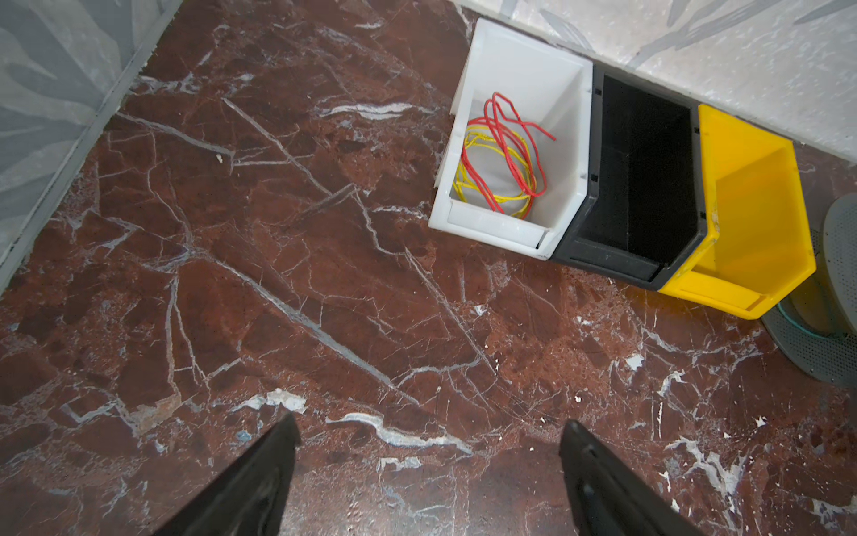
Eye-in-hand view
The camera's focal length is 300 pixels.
Input: From the white plastic bin seen at (x=540, y=75), is the gripper toward the left or right edge of the image? Answer in JSON.
Output: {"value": "left"}
Input: Considering only the image, should the black bin seen at (x=638, y=228) be slid left or right to align with the gripper? Answer in JSON.
Output: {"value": "left"}
Input: As seen in this image, should the gripper go up or down to move toward the white plastic bin seen at (x=540, y=75)? Answer in JSON.
Output: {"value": "up"}
Input: Suppose the gripper extends 0.4 metres forward. Do the fingertips end up short of the point level with the black bin seen at (x=638, y=228)? Answer in JSON.
Output: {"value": false}
Input: On screen, is the white plastic bin seen at (x=540, y=75) positioned down or up compared with the black bin seen at (x=638, y=228)? Answer in JSON.
Output: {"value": "up"}
